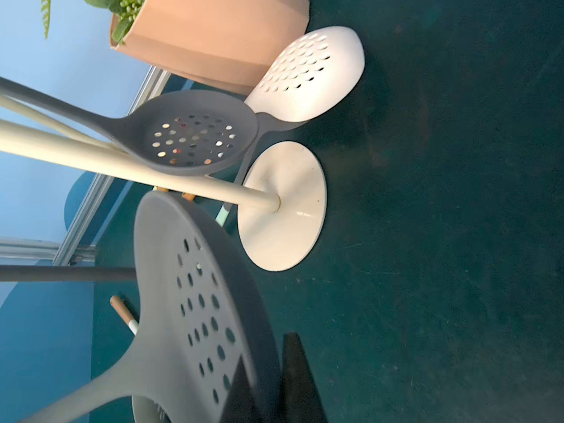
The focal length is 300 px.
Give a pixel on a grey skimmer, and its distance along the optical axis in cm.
(197, 135), 22.8 cm
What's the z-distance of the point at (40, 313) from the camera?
72.9 cm.
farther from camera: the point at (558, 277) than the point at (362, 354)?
No.
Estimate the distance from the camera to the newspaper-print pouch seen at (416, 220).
Not in the image.
